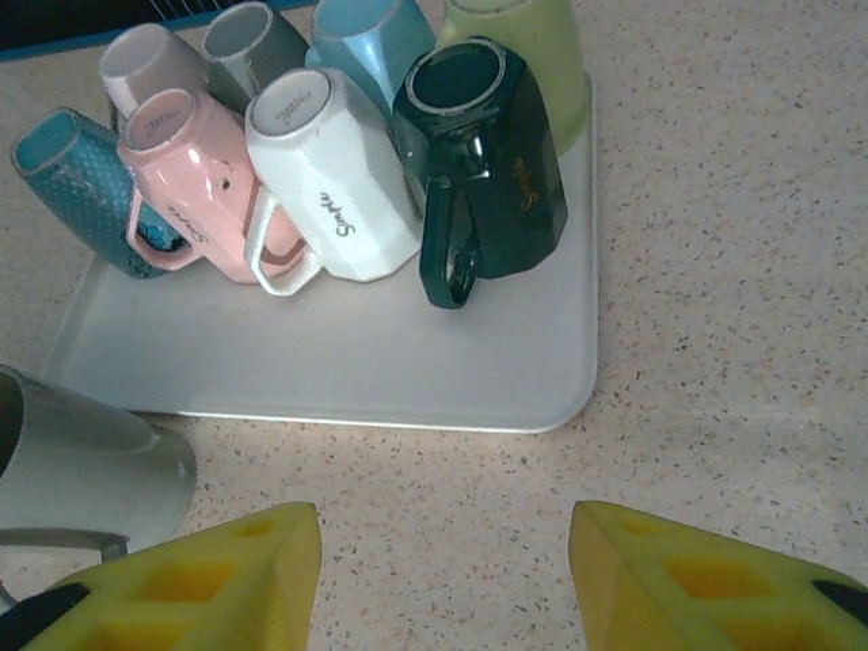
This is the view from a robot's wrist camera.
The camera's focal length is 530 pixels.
**quick one: does the dark green mug at (471,121) move right or left to get to the white tray at (187,342)?**
left

**Within the camera frame, is the dark green mug at (471,121) situated up or down from the white tray at (187,342)?**
up

**Right or left — which way should the gripper go to line up with the pink mug at (182,148)?**
left

**which way would the blue patterned mug at (68,159) have to go, left or right, to be in the middle of the frame horizontally?**
right

**Tell me whether the white tray at (187,342) has to head closer to the camera or farther from the camera to reach the dark green mug at (471,121).**
closer

